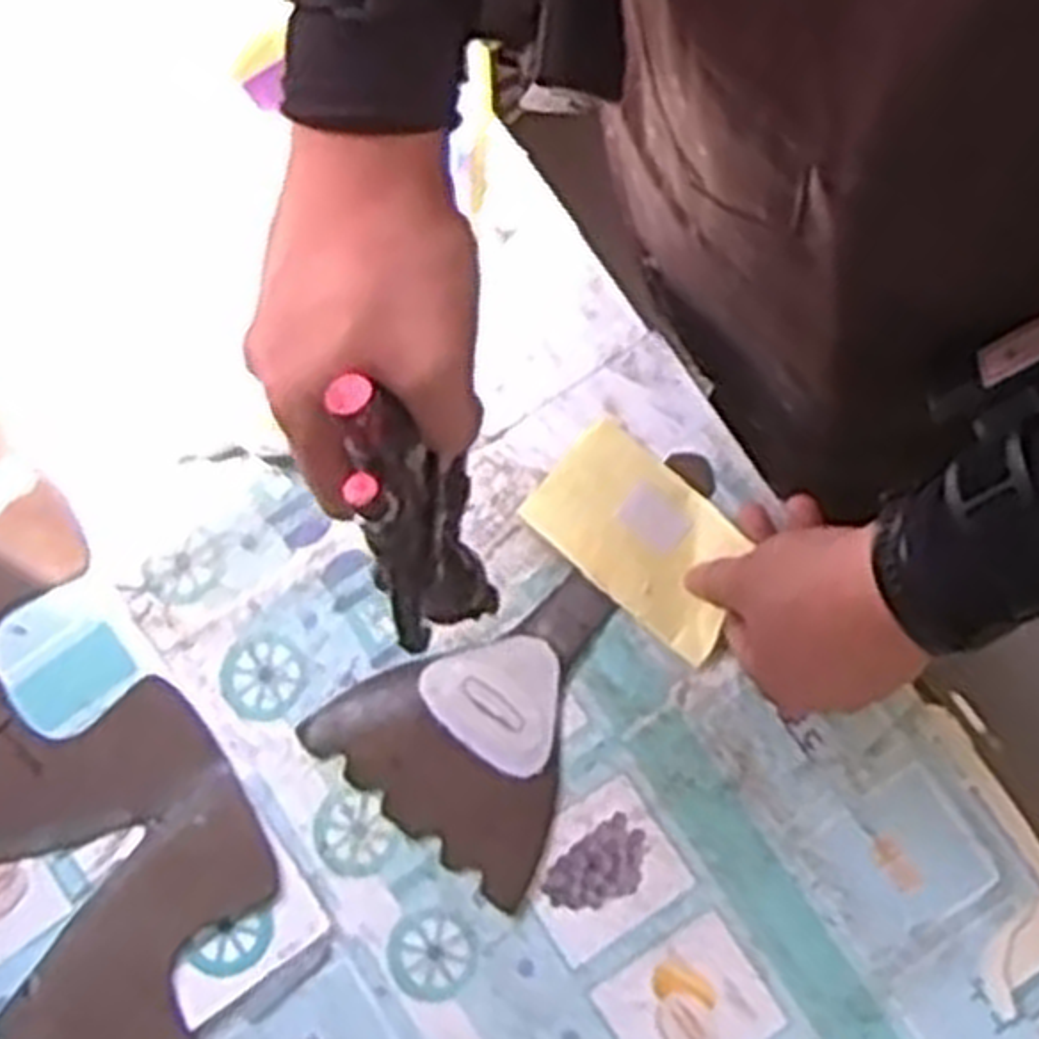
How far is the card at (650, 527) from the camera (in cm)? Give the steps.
Opposite edges: (547, 473), (723, 625)
Actual span ≈ 10.7 cm
Span in the image = √((723 − 547)² + (625 − 473)²) = 233 px
Focal length ≈ 1420 px
Depth = focal length × actual span ÷ span in the image = 1420 × 10.7 ÷ 233 = 65.2 cm
